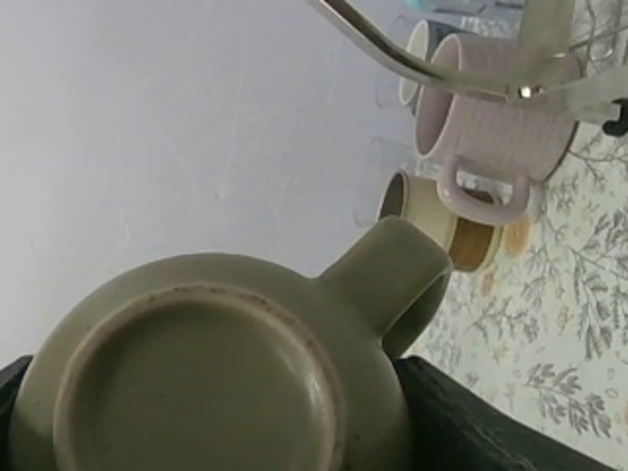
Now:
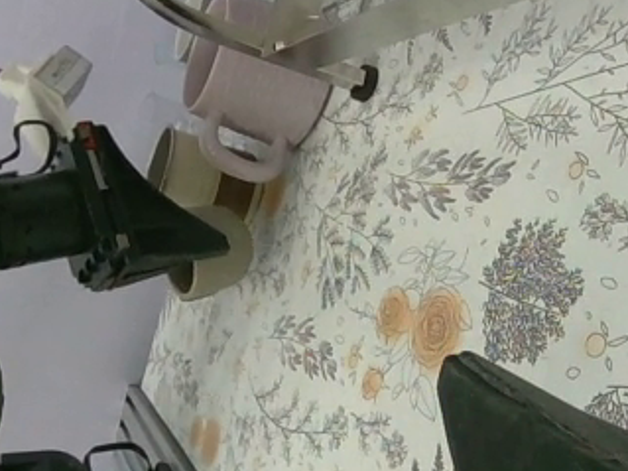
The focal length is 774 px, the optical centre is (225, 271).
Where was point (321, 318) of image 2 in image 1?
[587, 369]
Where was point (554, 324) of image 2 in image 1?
out of view
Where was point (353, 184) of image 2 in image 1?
[614, 225]
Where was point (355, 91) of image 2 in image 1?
[608, 126]
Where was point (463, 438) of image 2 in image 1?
on the gripper
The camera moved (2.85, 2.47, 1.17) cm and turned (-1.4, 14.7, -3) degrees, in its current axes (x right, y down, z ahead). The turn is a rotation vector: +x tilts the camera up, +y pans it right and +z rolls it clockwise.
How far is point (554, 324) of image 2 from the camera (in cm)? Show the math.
Same point in image 1: out of view, so can't triangulate
Depth ≈ 29.5 cm
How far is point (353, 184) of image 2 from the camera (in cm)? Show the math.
Same point in image 1: (614, 225)
Lens distortion: small
Corrected for the turn = (614, 225) rotated by (1.4, -14.7, 3) degrees = (392, 224)
Disparity in y = 224 - 184 = 40 px
Pixels from centre = 224 - 271 = -47 px
Depth = (focal length · move down - pixels from centre · move ahead) / disparity = (774 · 2.47 - (-47) · 1.17) / 40 = (1911.78 - (-54.99)) / 40 = 1966.77 / 40 = 49.2 cm
